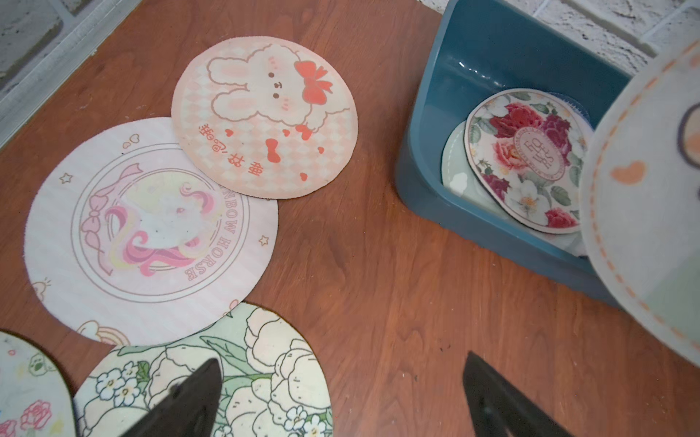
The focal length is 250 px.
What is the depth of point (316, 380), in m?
0.19
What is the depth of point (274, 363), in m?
0.19
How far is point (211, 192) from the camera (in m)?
0.21
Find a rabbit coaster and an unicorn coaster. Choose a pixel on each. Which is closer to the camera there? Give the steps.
Rabbit coaster: pixel (264, 116), depth ≈ 24.2 cm
Unicorn coaster: pixel (147, 227), depth ≈ 19.4 cm
Comparison: 19.4 < 24.2
Answer: unicorn coaster
